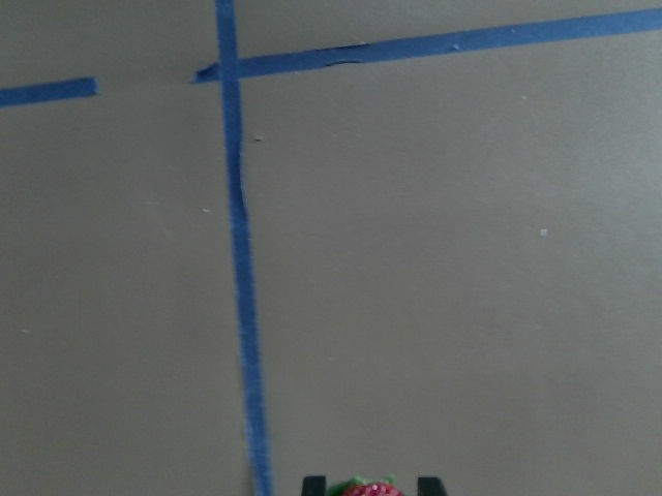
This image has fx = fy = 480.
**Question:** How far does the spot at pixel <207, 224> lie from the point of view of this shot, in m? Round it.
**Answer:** 0.24 m

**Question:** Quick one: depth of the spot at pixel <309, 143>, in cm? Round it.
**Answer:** 23 cm

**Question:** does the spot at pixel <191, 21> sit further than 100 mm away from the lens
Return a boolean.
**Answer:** True

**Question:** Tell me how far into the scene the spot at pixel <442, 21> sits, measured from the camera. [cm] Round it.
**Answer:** 23 cm

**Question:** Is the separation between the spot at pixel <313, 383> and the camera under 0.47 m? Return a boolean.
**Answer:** True

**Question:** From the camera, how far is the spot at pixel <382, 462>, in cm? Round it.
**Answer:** 22 cm

